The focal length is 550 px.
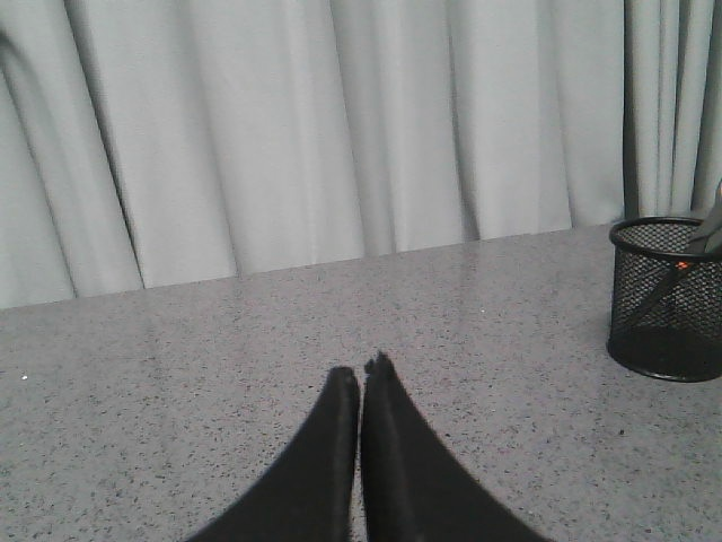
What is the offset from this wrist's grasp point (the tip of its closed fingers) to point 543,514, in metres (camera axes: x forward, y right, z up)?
(0.180, 0.096, -0.107)

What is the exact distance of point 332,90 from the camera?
0.614 metres

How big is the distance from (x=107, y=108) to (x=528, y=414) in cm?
48.7

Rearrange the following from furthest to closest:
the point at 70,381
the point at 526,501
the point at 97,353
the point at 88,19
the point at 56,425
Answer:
the point at 88,19
the point at 97,353
the point at 70,381
the point at 56,425
the point at 526,501

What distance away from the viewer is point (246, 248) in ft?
2.214

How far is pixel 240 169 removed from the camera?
644 mm

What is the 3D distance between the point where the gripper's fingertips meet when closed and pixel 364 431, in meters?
0.017

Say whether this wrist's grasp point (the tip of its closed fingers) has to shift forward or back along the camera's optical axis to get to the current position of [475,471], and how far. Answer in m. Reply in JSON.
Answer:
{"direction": "forward", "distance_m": 0.213}

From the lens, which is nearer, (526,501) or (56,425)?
(526,501)

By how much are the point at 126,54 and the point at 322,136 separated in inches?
8.25

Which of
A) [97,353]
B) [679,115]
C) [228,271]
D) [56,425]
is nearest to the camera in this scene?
[56,425]

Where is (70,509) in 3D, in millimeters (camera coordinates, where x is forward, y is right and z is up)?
(323, -168, -150)

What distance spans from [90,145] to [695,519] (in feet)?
1.889

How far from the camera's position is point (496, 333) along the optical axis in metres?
0.486

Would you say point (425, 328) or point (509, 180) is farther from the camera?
point (509, 180)

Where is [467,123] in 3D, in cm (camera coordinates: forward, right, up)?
(69.2, 13.1, 15.5)

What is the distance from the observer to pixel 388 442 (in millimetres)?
84

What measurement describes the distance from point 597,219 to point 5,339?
73.5 centimetres

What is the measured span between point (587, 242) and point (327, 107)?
35.6cm

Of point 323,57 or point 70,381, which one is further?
point 323,57

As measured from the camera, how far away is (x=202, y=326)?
541 mm

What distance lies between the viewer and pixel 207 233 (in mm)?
637

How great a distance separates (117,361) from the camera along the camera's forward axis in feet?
1.599

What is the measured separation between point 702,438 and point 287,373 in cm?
28.8

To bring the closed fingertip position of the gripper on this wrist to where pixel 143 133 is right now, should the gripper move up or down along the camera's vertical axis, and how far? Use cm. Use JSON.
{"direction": "up", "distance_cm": 15.2}

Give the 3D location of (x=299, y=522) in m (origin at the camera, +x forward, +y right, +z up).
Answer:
(0.064, -0.007, -0.031)

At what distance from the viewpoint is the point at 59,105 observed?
0.540 meters
